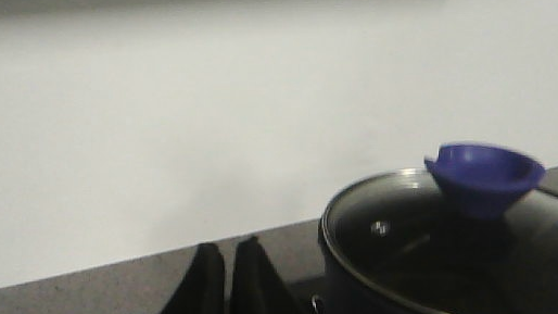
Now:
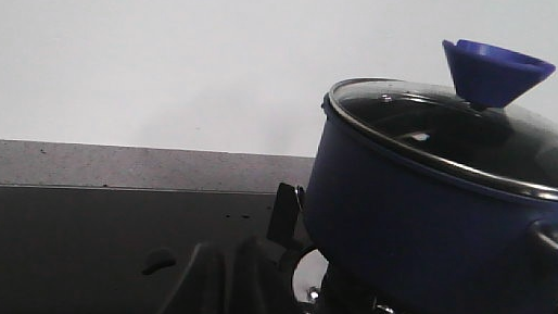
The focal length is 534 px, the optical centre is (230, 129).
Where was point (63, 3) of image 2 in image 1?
[45, 145]
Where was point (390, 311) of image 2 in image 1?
out of view
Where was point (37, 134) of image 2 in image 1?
[49, 269]
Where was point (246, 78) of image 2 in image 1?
[241, 162]
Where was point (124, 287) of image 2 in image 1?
out of view
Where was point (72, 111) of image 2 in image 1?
[77, 239]
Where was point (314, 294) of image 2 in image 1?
out of view
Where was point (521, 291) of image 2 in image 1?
out of view
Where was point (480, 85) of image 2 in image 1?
[472, 204]
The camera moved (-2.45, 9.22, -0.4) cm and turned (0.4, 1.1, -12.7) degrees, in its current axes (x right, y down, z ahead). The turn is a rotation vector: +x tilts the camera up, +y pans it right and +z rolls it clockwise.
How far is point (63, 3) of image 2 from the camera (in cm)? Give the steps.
In image 1: (45, 145)
Lens distortion: small
Corrected for the turn = (45, 145) rotated by (-0.4, -1.1, 12.7) degrees = (34, 106)
Shift in y = 106 - 3 = 103 px
Pixels from centre = 106 - 129 = -23 px
Depth = (focal length × move down - pixels from centre × move ahead) / shift = (534 × 9.22 - (-23) × (-0.4)) / 103 = (4923.48 - 9.2) / 103 = 4914.28 / 103 = 47.7 cm
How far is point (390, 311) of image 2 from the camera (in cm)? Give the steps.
In image 1: out of view, so can't triangulate
Depth ≈ 29.3 cm
